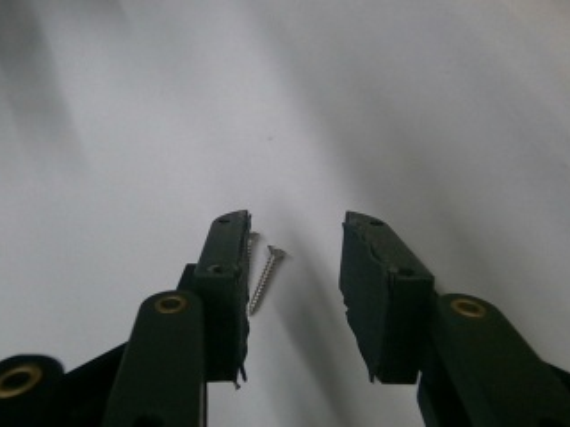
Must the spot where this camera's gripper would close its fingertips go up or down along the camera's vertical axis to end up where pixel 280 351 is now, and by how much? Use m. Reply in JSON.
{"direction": "down", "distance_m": 0.038}

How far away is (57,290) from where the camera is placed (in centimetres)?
13.5

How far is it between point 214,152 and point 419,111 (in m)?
0.080

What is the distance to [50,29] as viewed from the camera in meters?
0.174

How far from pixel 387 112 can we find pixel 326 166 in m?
0.032

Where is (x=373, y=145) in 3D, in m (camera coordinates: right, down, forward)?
(0.033, -0.026, 0.148)

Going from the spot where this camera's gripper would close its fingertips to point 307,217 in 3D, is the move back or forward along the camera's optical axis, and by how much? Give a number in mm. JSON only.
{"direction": "forward", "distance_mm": 27}

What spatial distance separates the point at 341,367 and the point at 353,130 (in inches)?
3.35

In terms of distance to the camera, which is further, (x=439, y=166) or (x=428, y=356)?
(x=439, y=166)

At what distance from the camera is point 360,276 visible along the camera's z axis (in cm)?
8.9

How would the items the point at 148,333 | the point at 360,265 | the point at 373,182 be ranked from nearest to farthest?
1. the point at 148,333
2. the point at 360,265
3. the point at 373,182

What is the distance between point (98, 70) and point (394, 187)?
135 mm

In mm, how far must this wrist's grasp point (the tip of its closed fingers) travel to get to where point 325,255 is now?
27

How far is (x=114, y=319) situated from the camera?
0.131 metres

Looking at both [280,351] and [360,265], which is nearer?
[360,265]

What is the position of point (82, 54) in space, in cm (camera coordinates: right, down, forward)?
(-9.2, -7.2, 16.8)

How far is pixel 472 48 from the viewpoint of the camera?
0.524ft

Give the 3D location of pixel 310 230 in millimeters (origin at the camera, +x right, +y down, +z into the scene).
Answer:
(9, 6, 138)

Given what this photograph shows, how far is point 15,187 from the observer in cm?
14.9

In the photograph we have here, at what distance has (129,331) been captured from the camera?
0.425 ft

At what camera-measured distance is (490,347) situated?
0.061m

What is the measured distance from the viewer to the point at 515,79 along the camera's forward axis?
154mm

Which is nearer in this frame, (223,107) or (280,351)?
(280,351)

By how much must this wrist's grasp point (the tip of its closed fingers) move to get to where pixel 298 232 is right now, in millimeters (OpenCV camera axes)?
(4, 0, 26)

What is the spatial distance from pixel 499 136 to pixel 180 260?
0.125 meters

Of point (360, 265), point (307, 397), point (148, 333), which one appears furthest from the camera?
point (307, 397)

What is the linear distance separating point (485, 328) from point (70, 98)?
0.172m
